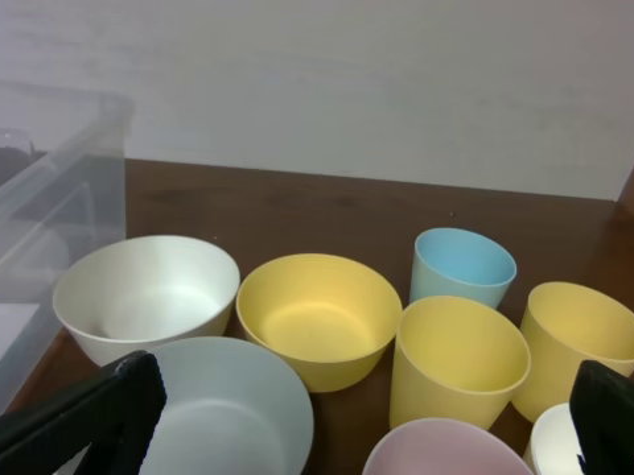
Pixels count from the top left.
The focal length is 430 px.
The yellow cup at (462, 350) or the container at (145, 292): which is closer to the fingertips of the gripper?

The yellow cup

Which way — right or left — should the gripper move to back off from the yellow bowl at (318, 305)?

Right

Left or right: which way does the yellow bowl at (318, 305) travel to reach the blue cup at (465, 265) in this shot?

Right

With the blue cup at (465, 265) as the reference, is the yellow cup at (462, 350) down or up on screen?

Down

